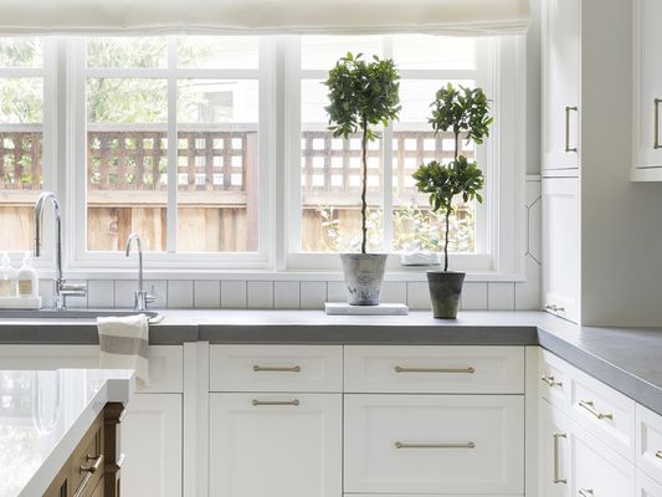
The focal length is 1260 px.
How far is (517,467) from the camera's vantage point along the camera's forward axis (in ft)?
12.5

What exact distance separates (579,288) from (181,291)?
137 cm

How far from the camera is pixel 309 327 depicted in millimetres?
3757

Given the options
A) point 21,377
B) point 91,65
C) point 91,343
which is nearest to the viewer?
point 21,377

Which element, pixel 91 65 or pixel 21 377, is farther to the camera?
pixel 91 65

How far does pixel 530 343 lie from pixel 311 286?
91 centimetres

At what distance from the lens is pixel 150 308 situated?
430 centimetres

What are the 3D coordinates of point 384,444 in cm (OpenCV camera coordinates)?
(16, 59, 380)

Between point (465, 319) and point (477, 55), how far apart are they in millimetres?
1003

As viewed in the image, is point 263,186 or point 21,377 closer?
point 21,377

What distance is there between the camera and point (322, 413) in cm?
378

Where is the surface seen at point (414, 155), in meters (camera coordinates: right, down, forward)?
(0.29, -0.33, 4.49)

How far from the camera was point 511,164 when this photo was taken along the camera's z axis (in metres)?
4.46

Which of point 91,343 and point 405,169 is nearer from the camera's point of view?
point 91,343

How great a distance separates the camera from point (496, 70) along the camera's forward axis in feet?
14.6

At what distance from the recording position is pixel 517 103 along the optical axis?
444 centimetres

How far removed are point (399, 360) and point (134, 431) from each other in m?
0.82

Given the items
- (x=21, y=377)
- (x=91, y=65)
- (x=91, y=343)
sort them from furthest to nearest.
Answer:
(x=91, y=65) > (x=91, y=343) > (x=21, y=377)

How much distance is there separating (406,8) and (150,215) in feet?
3.77

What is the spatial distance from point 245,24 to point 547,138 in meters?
1.08

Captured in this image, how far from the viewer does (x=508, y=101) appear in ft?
14.6

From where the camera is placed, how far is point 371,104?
4.13 metres

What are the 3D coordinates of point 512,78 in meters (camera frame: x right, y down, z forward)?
(0.62, -0.59, 4.44)
